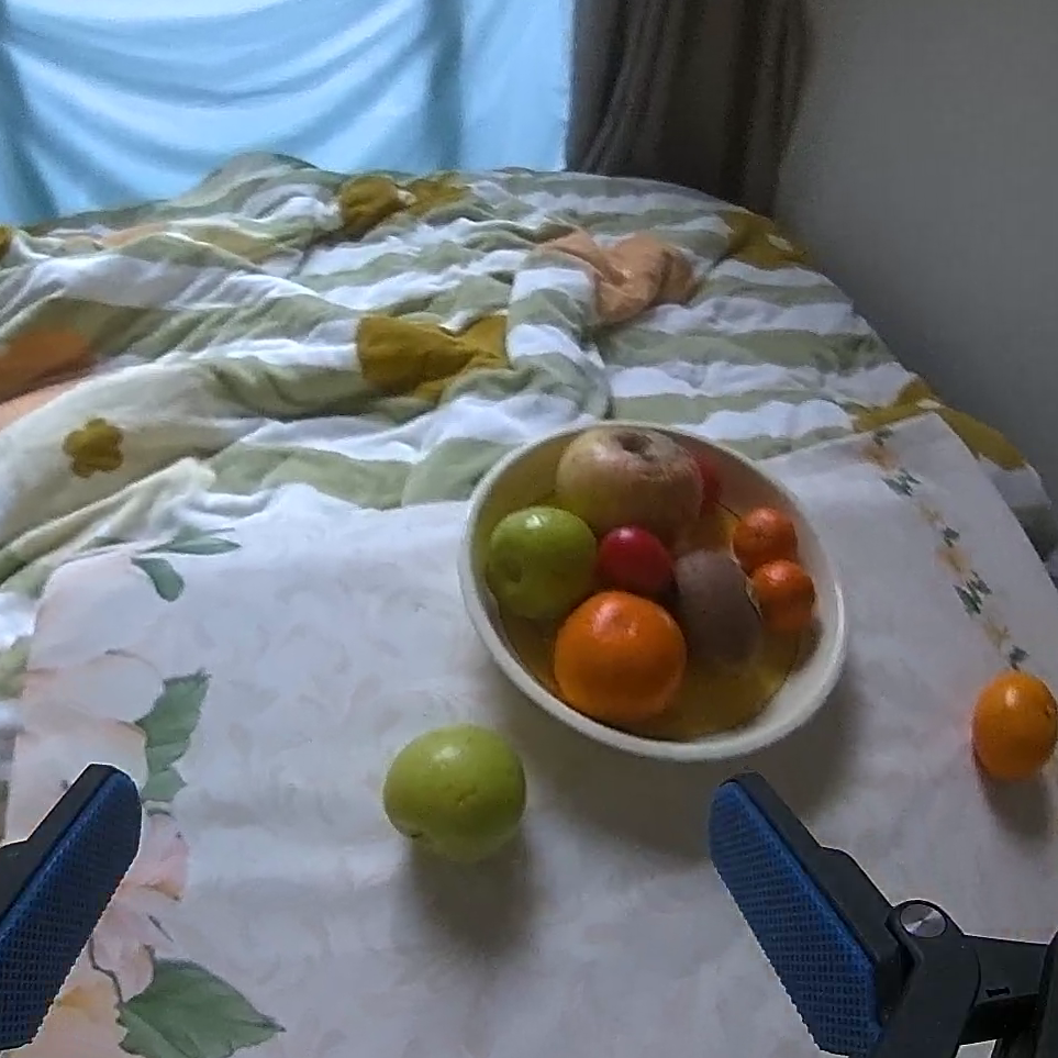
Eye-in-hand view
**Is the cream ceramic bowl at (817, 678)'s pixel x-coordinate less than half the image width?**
No.

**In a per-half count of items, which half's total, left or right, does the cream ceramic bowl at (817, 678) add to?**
Right.

